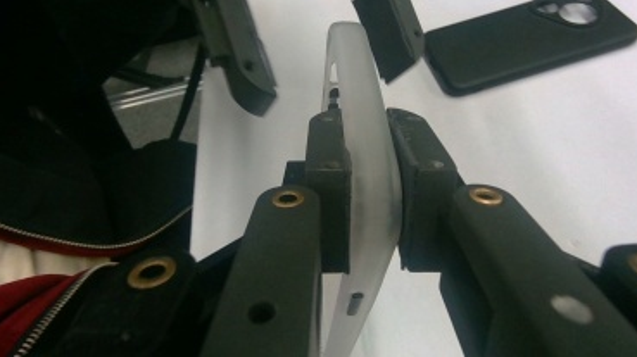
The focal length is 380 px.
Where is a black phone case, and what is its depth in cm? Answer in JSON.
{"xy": [494, 49], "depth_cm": 31.4}
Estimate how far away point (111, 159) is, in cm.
36.2
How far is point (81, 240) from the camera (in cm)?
26.7
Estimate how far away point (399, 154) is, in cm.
8.6
